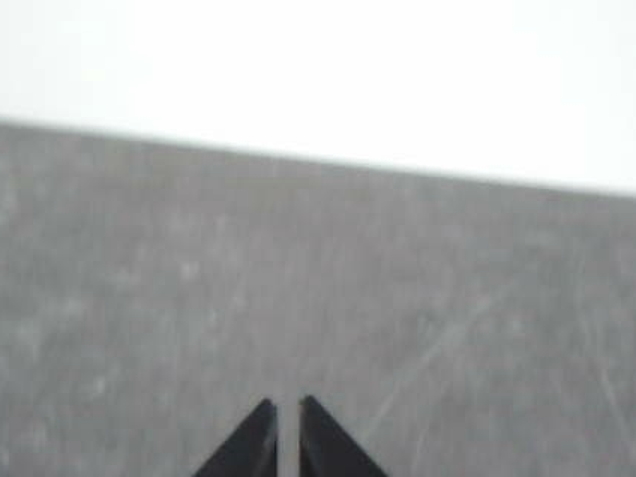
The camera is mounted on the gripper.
<question>i need the depth for the surface at (14, 47)
[millimetres] Number only.</question>
<answer>661</answer>
<question>Find the distance between the surface at (90, 188) and the camera. [millimetres] Number only.</question>
<answer>572</answer>
<question>Q: distance between the surface at (512, 83) and the surface at (90, 188) (millimetres)? Number only.</question>
<answer>417</answer>
<question>Distance of the surface at (14, 47) relative to the surface at (618, 245) (millimetres)? Number only.</question>
<answer>601</answer>
